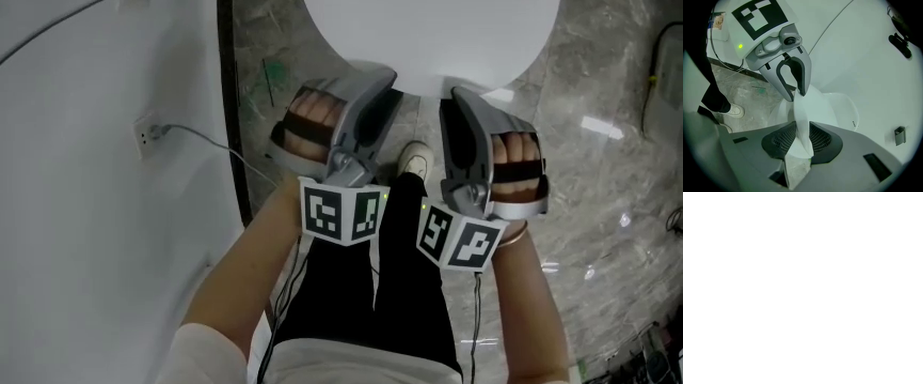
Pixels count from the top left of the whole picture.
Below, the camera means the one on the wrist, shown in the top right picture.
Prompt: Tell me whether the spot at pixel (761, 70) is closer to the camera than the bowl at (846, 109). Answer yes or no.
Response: Yes

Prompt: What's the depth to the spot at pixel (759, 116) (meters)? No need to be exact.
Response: About 0.43 m

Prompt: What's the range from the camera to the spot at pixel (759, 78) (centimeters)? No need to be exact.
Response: About 57 cm

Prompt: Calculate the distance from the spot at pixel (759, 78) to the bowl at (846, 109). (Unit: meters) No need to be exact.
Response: About 0.96 m

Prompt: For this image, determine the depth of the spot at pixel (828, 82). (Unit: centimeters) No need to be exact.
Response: About 92 cm

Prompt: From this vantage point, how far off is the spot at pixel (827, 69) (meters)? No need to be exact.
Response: About 0.68 m

